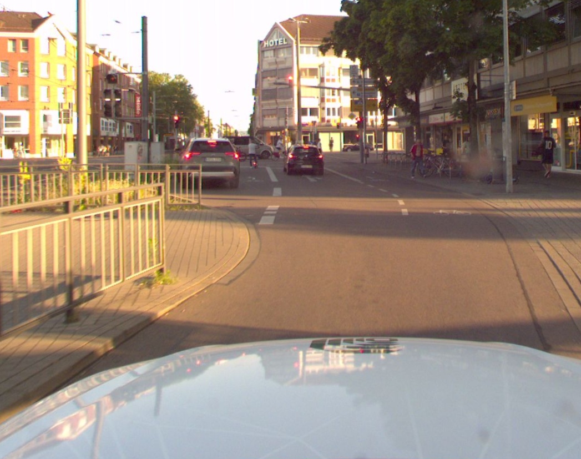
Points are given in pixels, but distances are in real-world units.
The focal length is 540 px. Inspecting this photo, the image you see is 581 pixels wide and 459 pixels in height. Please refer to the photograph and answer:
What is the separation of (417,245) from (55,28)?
81.6m

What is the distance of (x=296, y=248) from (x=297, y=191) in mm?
9026

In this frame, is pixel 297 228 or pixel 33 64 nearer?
pixel 297 228

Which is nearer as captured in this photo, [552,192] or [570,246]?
[570,246]

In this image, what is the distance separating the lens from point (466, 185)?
57.3 ft

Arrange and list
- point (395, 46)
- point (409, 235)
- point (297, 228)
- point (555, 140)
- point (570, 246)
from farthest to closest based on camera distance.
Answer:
point (555, 140)
point (395, 46)
point (297, 228)
point (409, 235)
point (570, 246)

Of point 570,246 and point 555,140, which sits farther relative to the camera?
point 555,140

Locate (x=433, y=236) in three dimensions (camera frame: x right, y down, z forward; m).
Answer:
(2.21, 0.10, 8.14)

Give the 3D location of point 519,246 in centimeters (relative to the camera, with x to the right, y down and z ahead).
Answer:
(320, 23, 728)

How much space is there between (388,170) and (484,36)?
11506mm

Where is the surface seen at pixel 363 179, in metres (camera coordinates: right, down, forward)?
(3.12, -2.05, 22.13)

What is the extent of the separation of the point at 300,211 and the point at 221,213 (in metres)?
1.64

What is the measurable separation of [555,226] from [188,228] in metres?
6.07

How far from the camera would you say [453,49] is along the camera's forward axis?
736 inches

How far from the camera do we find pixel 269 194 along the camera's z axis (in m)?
15.8

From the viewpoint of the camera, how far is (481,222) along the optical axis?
30.2 ft

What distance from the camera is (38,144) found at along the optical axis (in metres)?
76.3

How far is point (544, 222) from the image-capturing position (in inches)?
364

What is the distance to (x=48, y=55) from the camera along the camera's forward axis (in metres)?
75.4

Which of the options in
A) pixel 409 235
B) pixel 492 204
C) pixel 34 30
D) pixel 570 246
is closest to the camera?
pixel 570 246

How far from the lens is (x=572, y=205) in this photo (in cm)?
1133

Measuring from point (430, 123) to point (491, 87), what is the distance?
221 inches

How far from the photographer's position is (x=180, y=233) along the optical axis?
8.61 m
